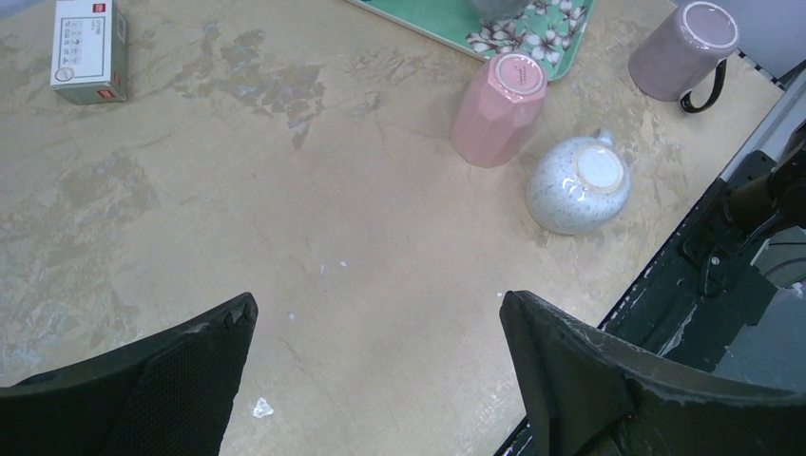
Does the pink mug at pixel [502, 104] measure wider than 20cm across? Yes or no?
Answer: no
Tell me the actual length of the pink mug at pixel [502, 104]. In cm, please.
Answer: 12.4cm
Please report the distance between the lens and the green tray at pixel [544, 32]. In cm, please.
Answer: 54.6cm
